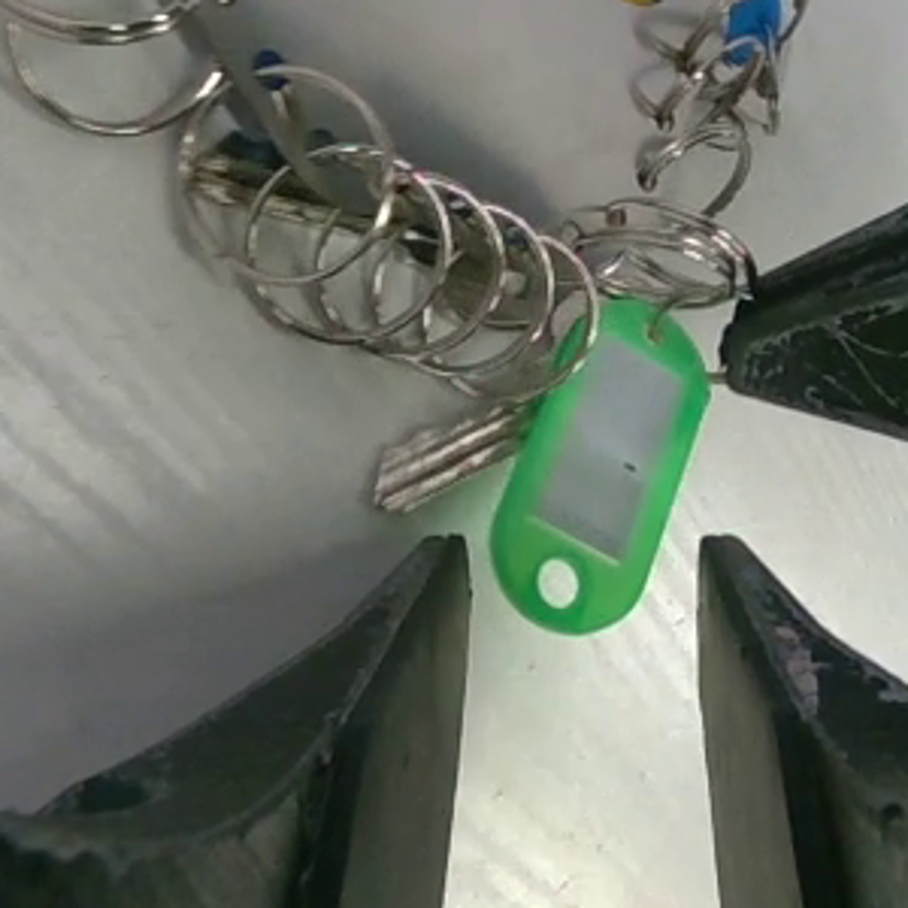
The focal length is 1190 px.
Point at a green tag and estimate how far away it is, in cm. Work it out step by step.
Location: (606, 455)
Edges: (541, 625), (660, 318)
Span in pixels = sqrt((660 - 541)^2 + (625 - 318)^2) = 329 px
True span: about 4.4 cm
Distance from the camera = focal length * true span / span in pixels = 1190 * 4.4 / 329 = 15.9 cm
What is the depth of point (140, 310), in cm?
12.1
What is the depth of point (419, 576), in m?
0.12
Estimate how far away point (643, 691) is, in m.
0.18
